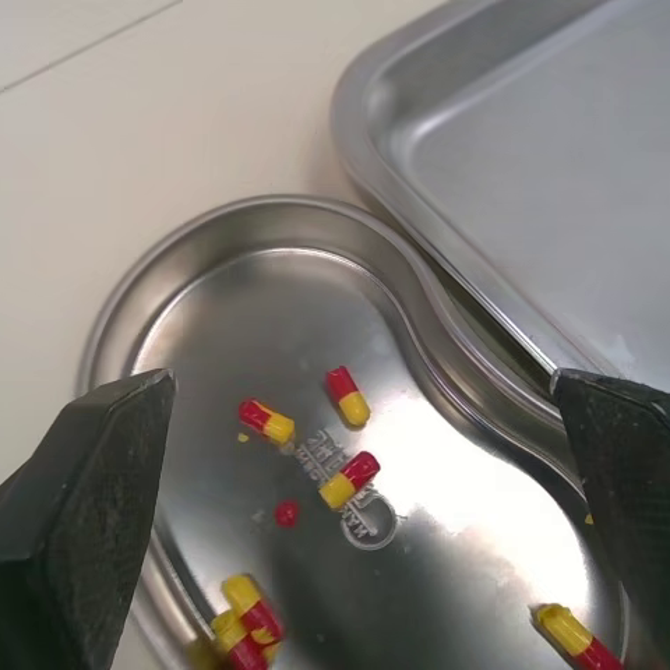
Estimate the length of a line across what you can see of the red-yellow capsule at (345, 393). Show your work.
Real span ≈ 1.8 cm
Edge pixels: (332, 372), (364, 424)
Span in pixels = √((364 − 332)² + (424 − 372)²) = 61 px
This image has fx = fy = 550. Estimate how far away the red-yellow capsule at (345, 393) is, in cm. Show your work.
Depth = focal length × real span ÷ span in pixels = 550 × 1.8 ÷ 61 = 16.2 cm
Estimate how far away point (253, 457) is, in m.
0.158
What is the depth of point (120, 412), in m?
0.076
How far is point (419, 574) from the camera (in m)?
0.144
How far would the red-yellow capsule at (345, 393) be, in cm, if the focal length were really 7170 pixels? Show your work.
Depth = focal length × real span ÷ span in pixels = 7170 × 1.8 ÷ 61 = 211.6 cm
